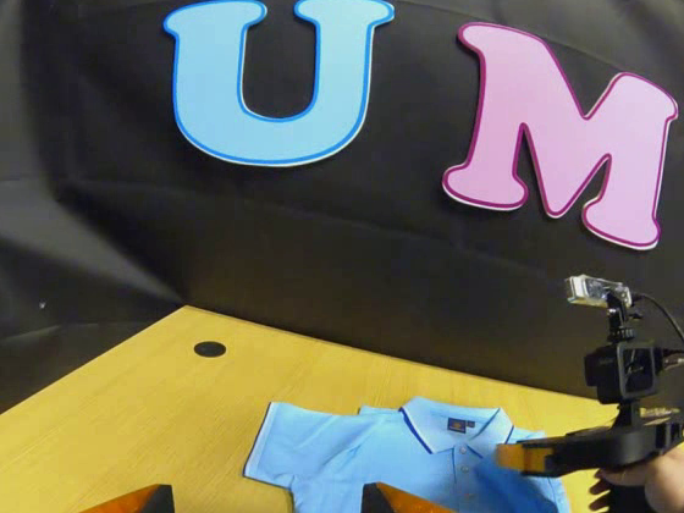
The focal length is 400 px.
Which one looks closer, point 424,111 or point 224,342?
point 424,111

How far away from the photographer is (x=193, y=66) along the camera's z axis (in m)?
0.481

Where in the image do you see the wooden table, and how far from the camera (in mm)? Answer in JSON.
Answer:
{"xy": [80, 442], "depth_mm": 311}

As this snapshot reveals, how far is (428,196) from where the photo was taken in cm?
51.6

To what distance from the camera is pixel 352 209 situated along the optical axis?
1.787ft

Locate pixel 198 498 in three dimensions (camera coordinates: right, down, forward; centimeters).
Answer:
(-13.0, 26.2, 28.7)

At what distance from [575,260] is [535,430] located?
0.287m

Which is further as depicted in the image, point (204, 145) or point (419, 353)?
point (419, 353)

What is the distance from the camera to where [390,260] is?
22.50 inches

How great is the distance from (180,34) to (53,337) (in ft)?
2.171

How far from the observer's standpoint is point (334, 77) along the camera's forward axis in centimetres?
46.9

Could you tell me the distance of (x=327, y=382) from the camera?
1.780ft

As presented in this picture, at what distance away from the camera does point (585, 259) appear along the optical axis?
1.614 feet

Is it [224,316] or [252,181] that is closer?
[252,181]

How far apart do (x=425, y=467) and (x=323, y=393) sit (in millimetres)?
190

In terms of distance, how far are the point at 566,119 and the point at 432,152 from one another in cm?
20.1

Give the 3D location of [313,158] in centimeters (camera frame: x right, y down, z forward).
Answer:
(-3.4, -15.2, 51.5)

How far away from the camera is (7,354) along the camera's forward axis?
1.712ft
